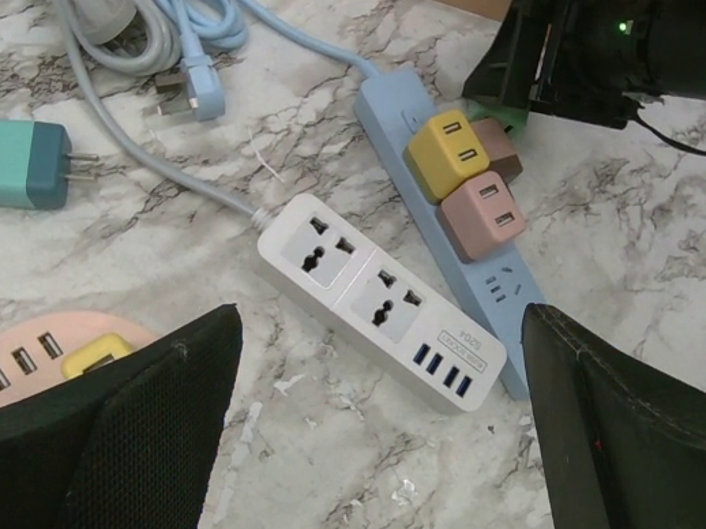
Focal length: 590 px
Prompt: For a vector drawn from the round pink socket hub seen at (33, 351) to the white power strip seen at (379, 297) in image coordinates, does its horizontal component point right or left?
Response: right

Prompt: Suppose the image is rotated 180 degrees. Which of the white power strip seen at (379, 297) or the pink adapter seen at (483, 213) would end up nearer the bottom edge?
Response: the pink adapter

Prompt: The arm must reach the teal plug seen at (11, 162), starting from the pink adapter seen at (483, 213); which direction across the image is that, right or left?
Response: left

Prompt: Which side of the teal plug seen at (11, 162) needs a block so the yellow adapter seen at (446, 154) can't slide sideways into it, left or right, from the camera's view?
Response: right

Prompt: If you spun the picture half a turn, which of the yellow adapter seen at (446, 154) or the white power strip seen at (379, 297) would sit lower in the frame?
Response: the yellow adapter

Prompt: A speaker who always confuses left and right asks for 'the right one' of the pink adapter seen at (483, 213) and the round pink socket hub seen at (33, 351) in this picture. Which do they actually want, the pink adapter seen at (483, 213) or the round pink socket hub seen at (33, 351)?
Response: the round pink socket hub

